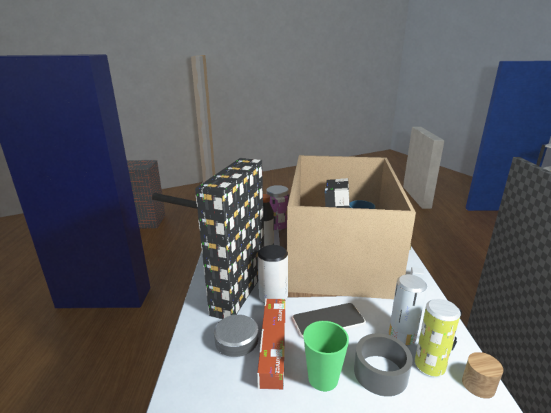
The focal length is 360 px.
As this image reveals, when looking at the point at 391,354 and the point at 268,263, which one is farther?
the point at 268,263

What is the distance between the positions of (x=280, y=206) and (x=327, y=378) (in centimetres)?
57.6

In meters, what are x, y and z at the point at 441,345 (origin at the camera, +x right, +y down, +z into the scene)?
(0.275, 0.230, 0.601)

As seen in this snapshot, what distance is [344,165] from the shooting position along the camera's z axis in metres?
1.091

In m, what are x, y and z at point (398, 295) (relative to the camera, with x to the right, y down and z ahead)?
(0.227, 0.165, 0.668)

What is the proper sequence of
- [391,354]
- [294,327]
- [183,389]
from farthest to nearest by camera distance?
[294,327] → [391,354] → [183,389]

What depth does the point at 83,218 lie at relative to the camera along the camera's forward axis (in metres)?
1.673

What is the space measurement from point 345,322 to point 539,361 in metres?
0.699

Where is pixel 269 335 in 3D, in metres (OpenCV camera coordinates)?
(-0.011, 0.241, 0.676)

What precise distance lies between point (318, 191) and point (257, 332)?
0.556 meters

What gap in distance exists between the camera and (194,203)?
1.084 metres

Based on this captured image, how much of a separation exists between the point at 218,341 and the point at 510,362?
1.018m

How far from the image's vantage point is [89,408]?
4.509ft

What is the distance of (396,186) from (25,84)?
4.781ft

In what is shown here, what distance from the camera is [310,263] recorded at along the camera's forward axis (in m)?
0.811

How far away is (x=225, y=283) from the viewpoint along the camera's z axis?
0.727 metres

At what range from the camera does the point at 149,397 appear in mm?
1415

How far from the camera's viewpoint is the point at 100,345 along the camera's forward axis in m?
1.661

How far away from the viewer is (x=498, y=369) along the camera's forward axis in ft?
1.934

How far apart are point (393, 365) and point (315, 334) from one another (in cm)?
16.3

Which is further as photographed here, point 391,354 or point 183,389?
point 391,354

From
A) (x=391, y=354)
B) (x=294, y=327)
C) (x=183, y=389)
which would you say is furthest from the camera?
(x=294, y=327)
